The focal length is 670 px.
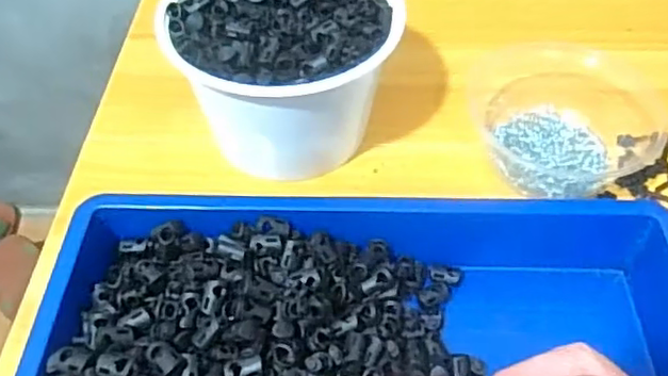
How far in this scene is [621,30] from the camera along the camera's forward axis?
0.62 m

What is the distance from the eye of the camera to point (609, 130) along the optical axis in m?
0.53

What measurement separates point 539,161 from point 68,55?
2.027 ft

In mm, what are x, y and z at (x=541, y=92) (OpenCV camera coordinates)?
(175, -81, 556)

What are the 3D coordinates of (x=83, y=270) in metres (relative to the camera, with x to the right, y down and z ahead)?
(-0.149, 0.048, 0.400)

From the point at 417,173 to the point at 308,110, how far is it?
114mm

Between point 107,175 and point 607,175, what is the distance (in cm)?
38.0

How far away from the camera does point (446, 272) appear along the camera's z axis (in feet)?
1.44

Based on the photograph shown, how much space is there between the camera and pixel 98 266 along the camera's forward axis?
409 mm

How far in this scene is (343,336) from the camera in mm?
381

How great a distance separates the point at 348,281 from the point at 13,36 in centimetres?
64.0

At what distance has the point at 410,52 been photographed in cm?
59.9

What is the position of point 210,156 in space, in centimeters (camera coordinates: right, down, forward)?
(-10.2, -2.7, 54.8)

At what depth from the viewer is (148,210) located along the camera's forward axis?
1.454ft

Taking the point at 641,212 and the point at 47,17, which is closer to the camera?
the point at 641,212

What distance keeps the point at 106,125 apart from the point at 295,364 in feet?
0.96

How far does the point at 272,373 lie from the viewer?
35.7 cm

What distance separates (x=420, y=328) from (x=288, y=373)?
0.291 feet

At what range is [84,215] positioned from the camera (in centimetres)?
41.1
